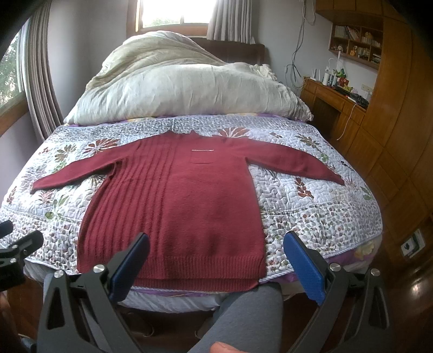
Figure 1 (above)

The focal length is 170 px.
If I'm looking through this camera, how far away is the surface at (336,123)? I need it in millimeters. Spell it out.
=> one thousand five hundred thirteen millimetres
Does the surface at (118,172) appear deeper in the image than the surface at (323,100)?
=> no
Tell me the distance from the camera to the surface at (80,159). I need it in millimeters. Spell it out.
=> five hundred thirty-two millimetres
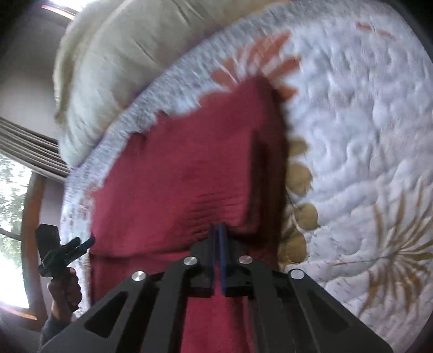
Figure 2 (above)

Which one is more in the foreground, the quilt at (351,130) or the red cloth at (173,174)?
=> the quilt
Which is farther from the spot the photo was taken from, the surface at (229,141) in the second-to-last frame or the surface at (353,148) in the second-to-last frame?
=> the surface at (353,148) in the second-to-last frame
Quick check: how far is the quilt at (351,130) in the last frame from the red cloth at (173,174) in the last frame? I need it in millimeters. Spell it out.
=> one hundred seventy-seven millimetres
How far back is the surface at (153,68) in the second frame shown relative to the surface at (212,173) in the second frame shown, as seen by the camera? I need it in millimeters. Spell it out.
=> two hundred twelve millimetres
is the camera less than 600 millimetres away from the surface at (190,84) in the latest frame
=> yes
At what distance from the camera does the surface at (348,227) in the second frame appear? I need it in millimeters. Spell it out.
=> seventy-four millimetres
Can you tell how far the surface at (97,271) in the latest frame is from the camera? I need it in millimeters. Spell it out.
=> two hundred seventy-two millimetres
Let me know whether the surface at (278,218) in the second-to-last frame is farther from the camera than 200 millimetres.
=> yes
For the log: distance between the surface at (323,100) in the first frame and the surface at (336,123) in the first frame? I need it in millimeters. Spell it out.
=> three hundred seventy millimetres
